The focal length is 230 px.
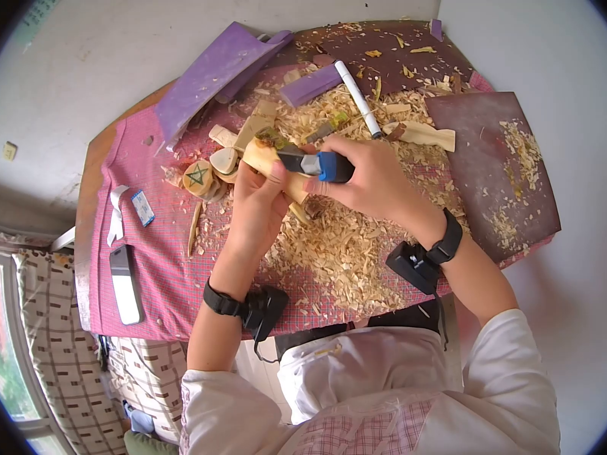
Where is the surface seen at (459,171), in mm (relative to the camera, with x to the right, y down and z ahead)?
(224, -81, 276)

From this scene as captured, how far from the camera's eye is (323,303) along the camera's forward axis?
0.940 ft

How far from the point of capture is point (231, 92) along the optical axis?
345mm

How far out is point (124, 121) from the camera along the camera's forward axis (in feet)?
1.454

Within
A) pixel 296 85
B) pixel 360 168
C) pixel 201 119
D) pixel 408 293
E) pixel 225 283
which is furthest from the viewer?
pixel 201 119

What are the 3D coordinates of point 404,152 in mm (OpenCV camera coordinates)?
(145, -108, 303)

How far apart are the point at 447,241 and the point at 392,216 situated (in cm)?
6.7

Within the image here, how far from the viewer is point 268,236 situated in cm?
25.5

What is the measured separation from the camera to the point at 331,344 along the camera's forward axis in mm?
426

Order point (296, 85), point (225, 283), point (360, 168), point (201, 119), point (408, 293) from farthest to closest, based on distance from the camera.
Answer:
point (201, 119) → point (296, 85) → point (408, 293) → point (225, 283) → point (360, 168)

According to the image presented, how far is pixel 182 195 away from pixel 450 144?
428 mm

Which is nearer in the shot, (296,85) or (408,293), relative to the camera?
(408,293)

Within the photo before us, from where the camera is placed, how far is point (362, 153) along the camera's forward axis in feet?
0.671

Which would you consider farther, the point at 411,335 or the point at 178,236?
the point at 411,335

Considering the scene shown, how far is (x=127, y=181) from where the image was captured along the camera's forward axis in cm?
39.6

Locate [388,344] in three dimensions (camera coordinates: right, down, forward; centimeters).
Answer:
(15.5, 21.7, 37.2)

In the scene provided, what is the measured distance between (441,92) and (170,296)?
55.5 centimetres

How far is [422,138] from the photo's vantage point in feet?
0.932

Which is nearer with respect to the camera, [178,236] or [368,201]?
[368,201]

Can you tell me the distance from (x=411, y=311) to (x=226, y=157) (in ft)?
1.481

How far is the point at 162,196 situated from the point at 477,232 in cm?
51.4

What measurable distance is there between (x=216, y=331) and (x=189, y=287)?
0.358ft

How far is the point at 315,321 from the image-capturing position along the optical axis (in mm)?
285
